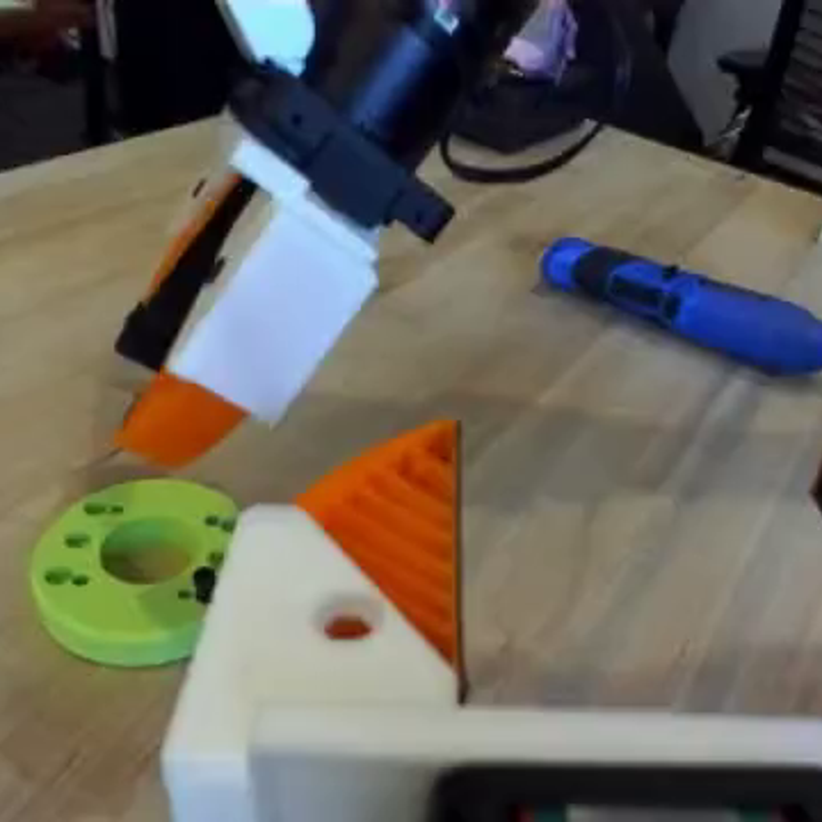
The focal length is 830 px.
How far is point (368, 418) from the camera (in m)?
0.454
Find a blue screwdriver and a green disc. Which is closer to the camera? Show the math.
Blue screwdriver: pixel (729, 318), depth ≈ 54.7 cm
Green disc: pixel (144, 533), depth ≈ 35.1 cm
Comparison: 35.1 < 54.7
Closer to the camera: green disc
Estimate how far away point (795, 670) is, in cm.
35.6
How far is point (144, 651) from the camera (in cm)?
30.6
